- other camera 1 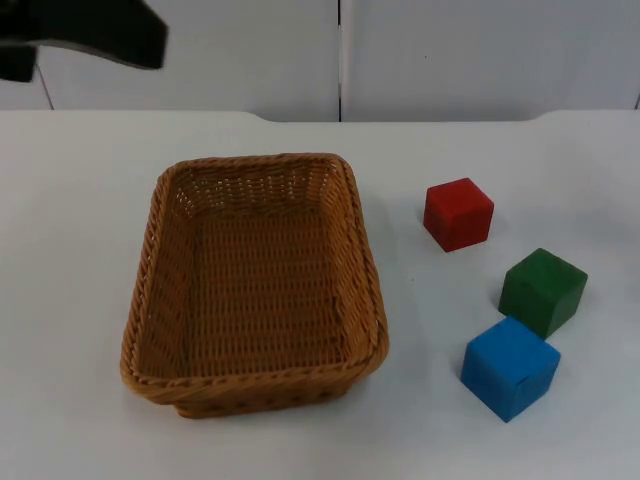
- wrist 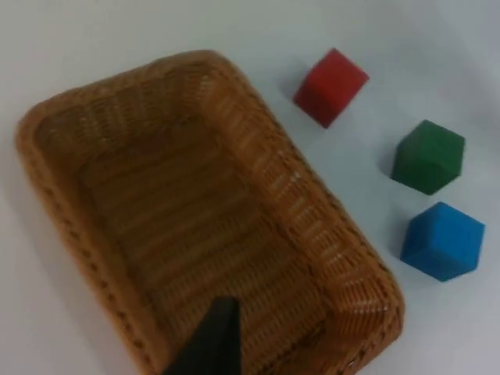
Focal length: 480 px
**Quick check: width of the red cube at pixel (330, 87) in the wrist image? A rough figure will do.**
68 millimeters

